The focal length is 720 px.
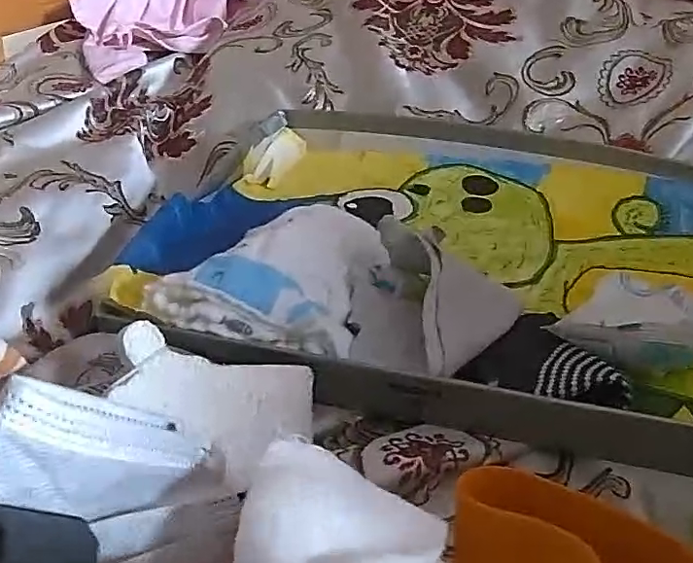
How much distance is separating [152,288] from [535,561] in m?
0.22

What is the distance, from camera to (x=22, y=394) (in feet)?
0.57

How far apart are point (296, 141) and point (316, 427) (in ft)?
0.89

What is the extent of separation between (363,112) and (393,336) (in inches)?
10.23

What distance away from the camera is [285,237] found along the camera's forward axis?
1.159ft

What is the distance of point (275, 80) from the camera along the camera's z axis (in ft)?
1.88

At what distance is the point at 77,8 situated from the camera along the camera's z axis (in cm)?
71.6

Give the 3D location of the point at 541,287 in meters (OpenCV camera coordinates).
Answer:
(0.109, 0.001, 0.397)

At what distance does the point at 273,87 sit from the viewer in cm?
56.6

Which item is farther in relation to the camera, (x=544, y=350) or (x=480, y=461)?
(x=544, y=350)

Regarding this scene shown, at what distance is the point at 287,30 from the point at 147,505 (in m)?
0.54

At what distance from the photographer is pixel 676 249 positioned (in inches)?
16.64

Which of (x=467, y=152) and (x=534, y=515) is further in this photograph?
(x=467, y=152)

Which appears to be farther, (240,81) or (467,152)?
(240,81)

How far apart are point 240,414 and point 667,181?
0.34 m

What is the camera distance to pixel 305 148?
0.53 metres

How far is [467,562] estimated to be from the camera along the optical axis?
0.725 ft

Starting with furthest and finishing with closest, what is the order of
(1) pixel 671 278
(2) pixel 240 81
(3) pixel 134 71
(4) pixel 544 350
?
(3) pixel 134 71
(2) pixel 240 81
(1) pixel 671 278
(4) pixel 544 350

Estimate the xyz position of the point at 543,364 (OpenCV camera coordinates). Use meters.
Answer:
(0.089, 0.035, 0.315)

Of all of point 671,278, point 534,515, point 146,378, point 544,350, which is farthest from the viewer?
point 671,278

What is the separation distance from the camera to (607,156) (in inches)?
18.57

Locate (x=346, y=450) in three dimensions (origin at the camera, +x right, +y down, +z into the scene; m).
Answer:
(0.000, 0.068, 0.285)

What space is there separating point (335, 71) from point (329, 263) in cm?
28.1
